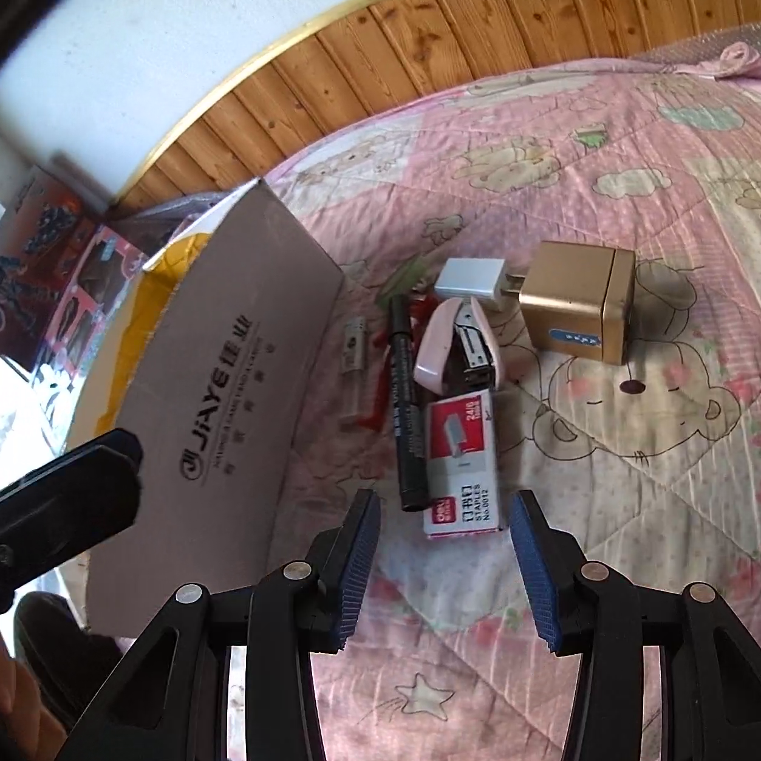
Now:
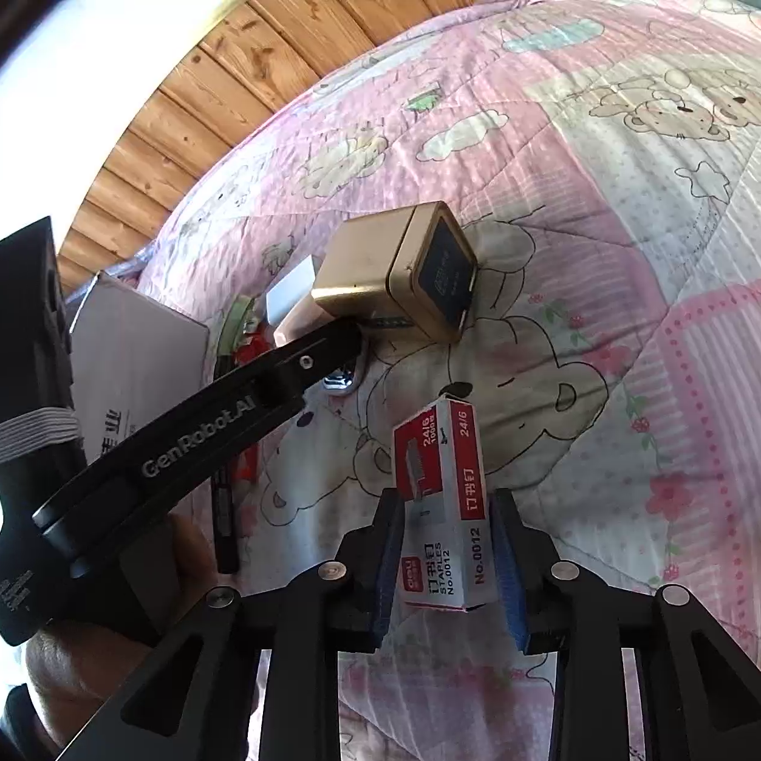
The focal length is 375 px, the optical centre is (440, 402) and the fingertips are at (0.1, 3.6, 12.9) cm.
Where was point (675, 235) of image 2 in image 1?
out of view
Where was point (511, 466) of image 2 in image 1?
[673, 450]
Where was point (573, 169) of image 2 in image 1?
[724, 244]
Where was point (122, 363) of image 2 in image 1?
[263, 274]
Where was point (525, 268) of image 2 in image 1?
[689, 309]
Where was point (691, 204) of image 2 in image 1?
out of view
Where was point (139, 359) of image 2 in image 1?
[278, 276]
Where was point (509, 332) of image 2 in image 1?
[677, 353]
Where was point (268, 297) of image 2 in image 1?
[446, 269]
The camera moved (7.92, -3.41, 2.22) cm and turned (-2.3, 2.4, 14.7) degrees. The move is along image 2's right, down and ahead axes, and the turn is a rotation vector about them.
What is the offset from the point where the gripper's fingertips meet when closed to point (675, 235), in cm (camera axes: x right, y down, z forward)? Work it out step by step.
Match in image 1: out of view, so can't triangulate
Estimated depth ≈ 12.8 cm
Right of the camera ≈ 10.2 cm
Down from the camera ≈ -7.3 cm
From the fingertips = (right, down, depth) − fingertips = (10.2, -7.3, 12.8) − (0.1, 3.6, 12.9) = (10.1, -10.9, -0.1) cm
Between the fingers? no
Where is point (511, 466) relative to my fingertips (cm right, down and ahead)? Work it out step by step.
Match in image 1: (673, 450)
Lens distortion: too large to triangulate
Estimated depth ≈ 13.6 cm
Right of the camera = (x − centre x) × depth / focal length = (511 − 440) × 13.6 / 375 = 2.6 cm
Down from the camera = (y − centre y) × depth / focal length = (466 − 402) × 13.6 / 375 = 2.3 cm
From the fingertips = (right, down, depth) − fingertips = (2.6, 2.3, 13.6) − (0.1, 3.6, 12.9) = (2.5, -1.3, 0.7) cm
Between the fingers? maybe
